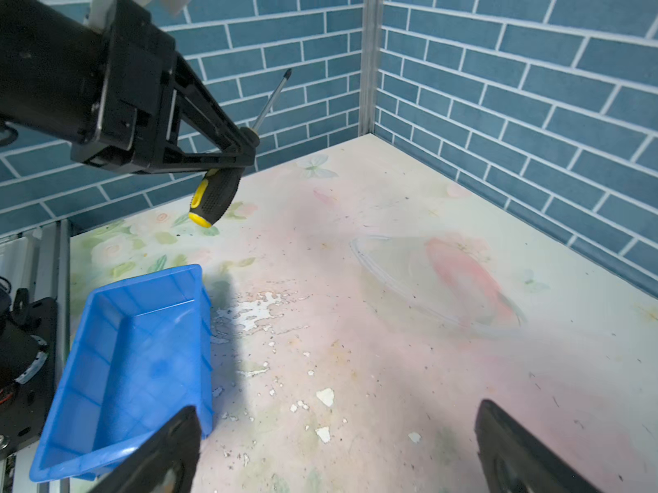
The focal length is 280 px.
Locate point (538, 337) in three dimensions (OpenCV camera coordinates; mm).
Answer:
(273, 111, 356)

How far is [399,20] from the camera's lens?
2.006 ft

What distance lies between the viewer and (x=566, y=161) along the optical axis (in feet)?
1.47

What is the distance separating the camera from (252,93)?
609mm

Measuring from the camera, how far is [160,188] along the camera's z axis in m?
0.60

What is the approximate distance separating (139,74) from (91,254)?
1.581 ft

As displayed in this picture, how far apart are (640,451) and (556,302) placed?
17.0 centimetres

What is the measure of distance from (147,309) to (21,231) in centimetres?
35.0

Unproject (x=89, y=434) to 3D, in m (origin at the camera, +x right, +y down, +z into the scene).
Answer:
(-0.246, 0.182, 0.282)

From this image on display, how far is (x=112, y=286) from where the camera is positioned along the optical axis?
0.36 meters

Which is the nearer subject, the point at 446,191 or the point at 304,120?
the point at 446,191

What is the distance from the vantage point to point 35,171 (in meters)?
0.48

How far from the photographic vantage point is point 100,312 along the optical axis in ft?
1.15

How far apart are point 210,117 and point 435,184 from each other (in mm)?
524

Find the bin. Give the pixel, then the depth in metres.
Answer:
(146, 362), 0.344 metres

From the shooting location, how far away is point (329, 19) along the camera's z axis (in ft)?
2.01

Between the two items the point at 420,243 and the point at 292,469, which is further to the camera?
the point at 420,243

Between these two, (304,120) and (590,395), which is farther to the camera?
(304,120)
